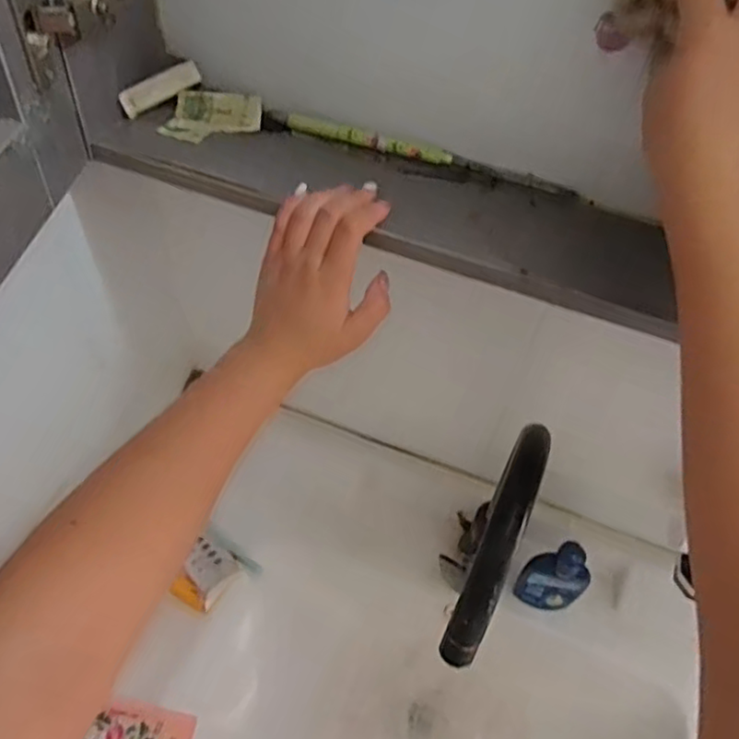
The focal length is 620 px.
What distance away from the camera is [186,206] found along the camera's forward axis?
1.967ft

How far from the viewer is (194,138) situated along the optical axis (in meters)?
0.45

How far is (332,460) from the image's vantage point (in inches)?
28.25

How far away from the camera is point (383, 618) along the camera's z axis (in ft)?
2.38

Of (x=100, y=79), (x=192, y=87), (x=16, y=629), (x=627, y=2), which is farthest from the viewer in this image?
(x=192, y=87)

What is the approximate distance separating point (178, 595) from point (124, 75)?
486 mm

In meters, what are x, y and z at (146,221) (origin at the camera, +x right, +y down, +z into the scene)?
(-0.208, -0.138, 0.579)

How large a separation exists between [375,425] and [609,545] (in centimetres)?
29.7

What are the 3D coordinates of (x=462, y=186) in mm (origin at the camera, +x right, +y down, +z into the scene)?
(65, -129, 439)

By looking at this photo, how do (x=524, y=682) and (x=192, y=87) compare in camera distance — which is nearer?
(x=192, y=87)

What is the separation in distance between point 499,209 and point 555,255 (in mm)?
56

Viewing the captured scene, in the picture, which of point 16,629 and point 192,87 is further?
point 192,87

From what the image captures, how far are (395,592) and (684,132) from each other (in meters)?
0.59

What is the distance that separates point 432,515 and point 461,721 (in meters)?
0.23

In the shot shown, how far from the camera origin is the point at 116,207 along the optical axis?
551 mm

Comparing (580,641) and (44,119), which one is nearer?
(44,119)

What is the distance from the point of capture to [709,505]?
268 millimetres

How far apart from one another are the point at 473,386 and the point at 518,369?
0.05m

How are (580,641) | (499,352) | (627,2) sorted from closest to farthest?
(627,2)
(499,352)
(580,641)

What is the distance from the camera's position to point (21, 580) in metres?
0.28

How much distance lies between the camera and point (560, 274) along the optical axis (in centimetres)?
38.4

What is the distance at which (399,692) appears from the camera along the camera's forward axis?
2.329ft

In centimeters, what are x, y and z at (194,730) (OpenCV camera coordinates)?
(-16.2, 33.5, 57.7)
